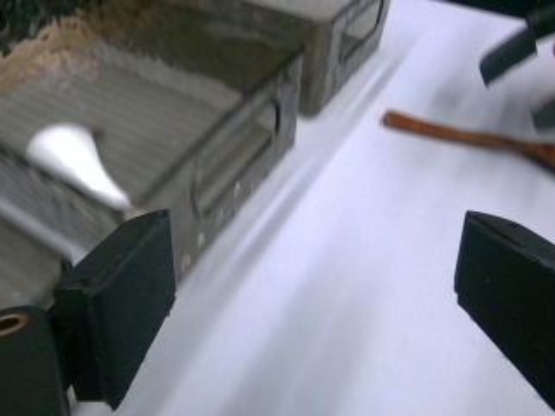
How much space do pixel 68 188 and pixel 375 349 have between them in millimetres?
162

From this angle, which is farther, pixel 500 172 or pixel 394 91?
pixel 394 91

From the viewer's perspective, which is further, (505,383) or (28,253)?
(28,253)

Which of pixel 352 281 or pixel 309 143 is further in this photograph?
pixel 309 143

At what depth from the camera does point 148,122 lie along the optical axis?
0.961 feet

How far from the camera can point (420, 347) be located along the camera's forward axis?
0.192 m

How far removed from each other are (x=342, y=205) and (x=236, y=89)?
0.447 feet

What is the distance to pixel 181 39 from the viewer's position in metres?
0.302

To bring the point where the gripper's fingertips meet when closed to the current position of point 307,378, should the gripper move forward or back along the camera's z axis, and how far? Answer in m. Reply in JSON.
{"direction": "forward", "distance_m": 0.068}

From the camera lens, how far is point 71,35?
34.8 cm

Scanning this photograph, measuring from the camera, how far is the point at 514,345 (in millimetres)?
77

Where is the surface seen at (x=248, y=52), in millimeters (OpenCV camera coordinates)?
(-21, -116, 281)

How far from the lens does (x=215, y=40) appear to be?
0.287 m

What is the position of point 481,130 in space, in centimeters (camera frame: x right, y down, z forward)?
(16.5, -6.2, 30.0)

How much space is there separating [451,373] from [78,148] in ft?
0.867

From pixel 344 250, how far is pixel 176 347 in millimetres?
108

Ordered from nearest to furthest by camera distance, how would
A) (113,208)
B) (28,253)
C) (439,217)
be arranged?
1. (113,208)
2. (28,253)
3. (439,217)

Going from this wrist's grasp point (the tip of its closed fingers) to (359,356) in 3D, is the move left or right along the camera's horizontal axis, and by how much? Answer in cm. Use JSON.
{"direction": "right", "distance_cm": 3.0}

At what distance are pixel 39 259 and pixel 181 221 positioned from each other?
3.83 inches

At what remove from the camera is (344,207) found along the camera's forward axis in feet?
0.811

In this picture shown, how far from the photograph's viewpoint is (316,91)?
0.283m

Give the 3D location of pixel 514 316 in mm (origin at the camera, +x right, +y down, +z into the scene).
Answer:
(49, 22, 76)

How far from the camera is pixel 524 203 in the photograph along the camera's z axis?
254 mm

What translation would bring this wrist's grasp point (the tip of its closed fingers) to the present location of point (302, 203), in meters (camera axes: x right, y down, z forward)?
(0.005, -0.010, 0.134)

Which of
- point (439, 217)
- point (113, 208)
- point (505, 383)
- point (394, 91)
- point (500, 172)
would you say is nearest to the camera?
point (113, 208)

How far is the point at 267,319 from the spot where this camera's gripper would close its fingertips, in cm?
10.1

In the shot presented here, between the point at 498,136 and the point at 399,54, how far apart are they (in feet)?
0.447
